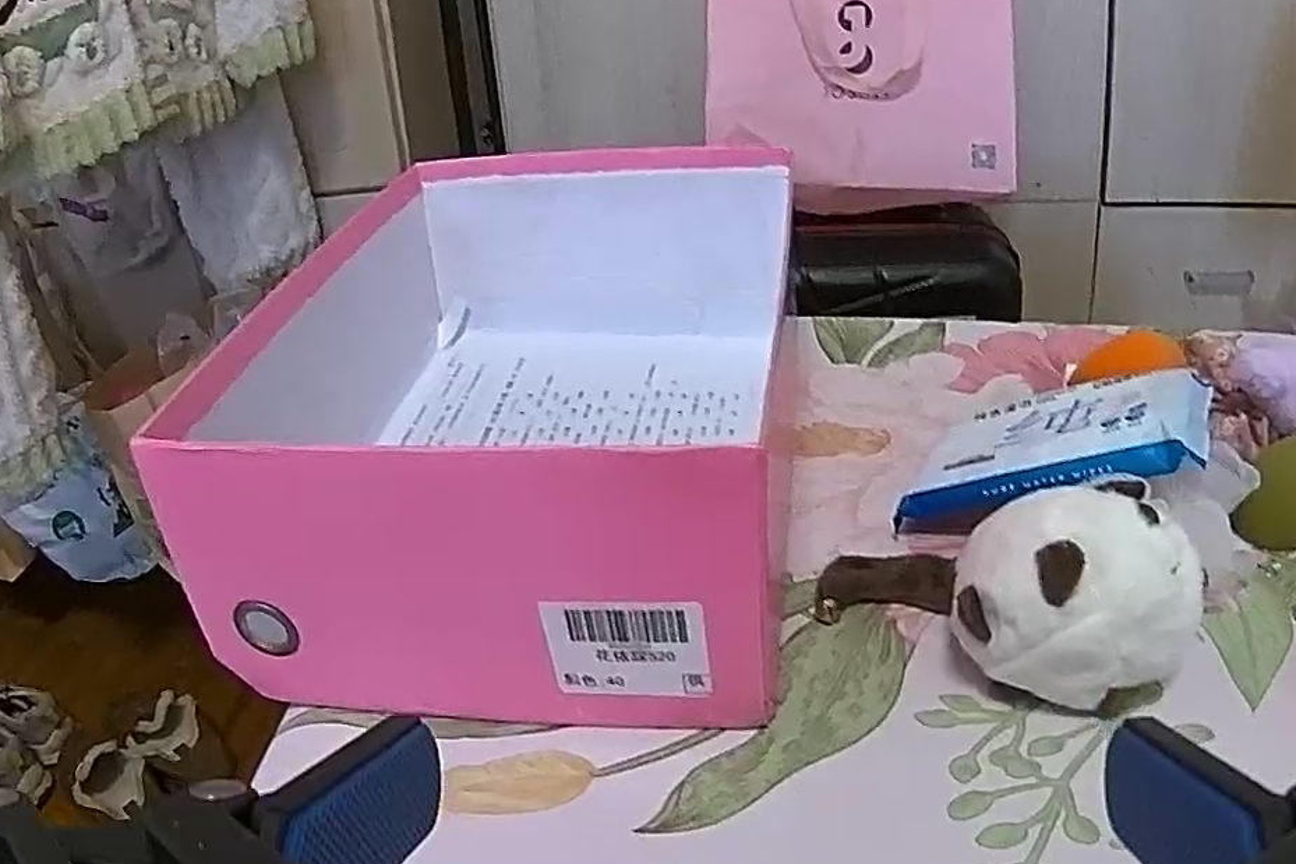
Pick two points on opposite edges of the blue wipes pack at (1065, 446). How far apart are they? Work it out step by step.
Actual size ≈ 12.6 cm
Edges: (906, 487), (1211, 409)
Size in pixels = √((1211 − 906)² + (487 − 409)²) = 315 px
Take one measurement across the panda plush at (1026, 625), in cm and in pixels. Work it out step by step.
Actual size ≈ 6.6 cm
Edges: (989, 515), (1054, 707)
Size in pixels = √((1054 − 989)² + (707 − 515)²) = 203 px
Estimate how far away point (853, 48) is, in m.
0.984
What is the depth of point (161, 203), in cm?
122.1
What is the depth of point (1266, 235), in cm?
120.5
